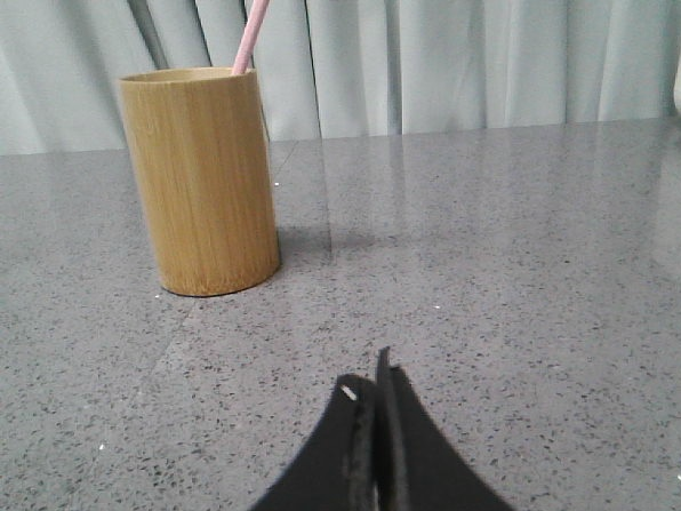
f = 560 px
TCP aim correction toward the bamboo holder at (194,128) = Left by 9.7 cm and up by 3.0 cm
forward distance from the fingertips along the approach axis to the bamboo holder = 21.8 cm
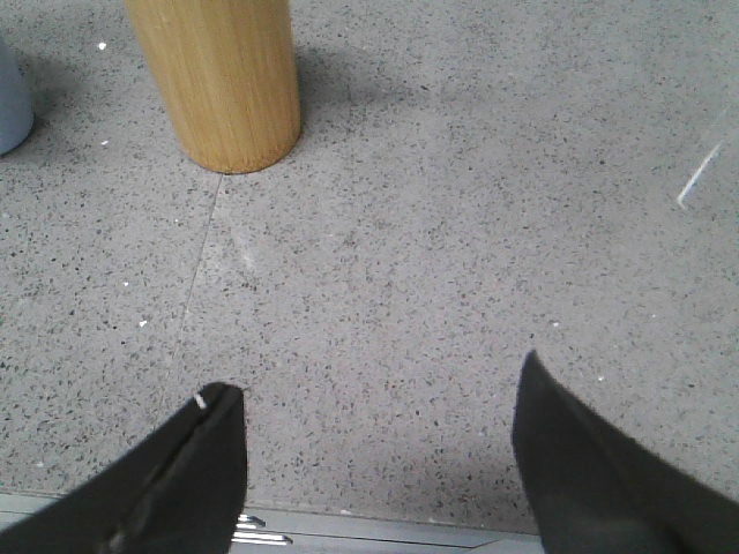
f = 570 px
TCP aim correction toward the bamboo holder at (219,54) = Left by 7.4 cm and up by 6.8 cm
forward distance from the fingertips along the approach axis to the bamboo holder = 19.3 cm
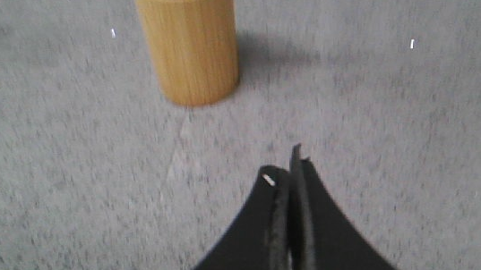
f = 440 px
forward distance from the fingertips along the approach axis to the bamboo holder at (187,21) = 24.0 cm
